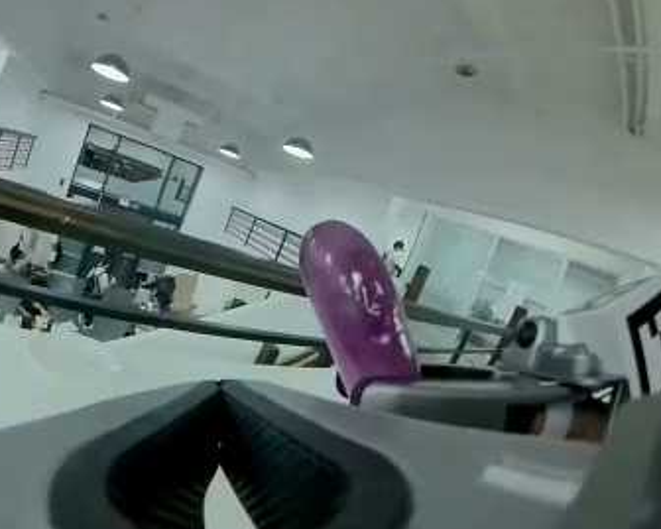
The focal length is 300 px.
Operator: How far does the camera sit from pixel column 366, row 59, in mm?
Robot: around 3418 millimetres
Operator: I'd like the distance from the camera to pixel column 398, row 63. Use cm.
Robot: around 334.7 centimetres
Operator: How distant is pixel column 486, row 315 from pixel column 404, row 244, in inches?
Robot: around 77.7 inches
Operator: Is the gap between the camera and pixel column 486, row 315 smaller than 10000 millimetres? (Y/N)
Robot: Y
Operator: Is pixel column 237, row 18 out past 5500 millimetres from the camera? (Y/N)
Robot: N
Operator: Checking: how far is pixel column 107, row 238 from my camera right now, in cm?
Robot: around 49.8 centimetres
